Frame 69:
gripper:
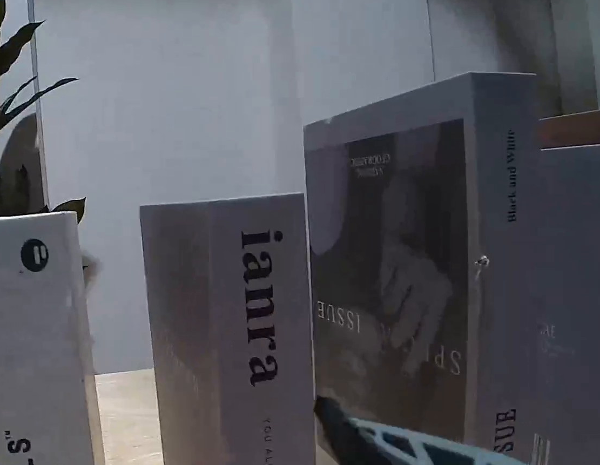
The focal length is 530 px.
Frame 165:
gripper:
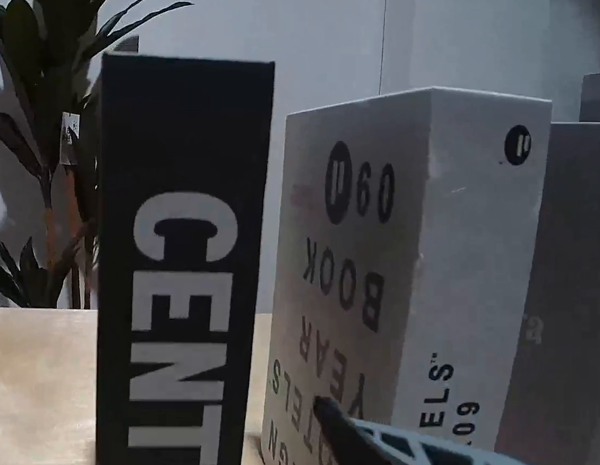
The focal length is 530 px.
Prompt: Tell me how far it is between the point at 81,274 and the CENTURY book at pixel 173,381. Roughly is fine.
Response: approx. 133 cm

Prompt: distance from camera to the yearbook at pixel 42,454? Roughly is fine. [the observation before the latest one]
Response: approx. 19 cm

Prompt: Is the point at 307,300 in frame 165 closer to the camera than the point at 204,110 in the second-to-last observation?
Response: yes

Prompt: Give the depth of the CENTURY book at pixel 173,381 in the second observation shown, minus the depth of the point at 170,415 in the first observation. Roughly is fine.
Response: -17 cm

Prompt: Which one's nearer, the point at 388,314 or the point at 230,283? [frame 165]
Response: the point at 230,283

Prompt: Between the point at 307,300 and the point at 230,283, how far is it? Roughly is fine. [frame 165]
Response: approx. 13 cm

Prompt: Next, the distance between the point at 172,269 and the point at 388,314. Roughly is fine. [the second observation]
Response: approx. 9 cm

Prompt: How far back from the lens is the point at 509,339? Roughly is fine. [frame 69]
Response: approx. 26 cm

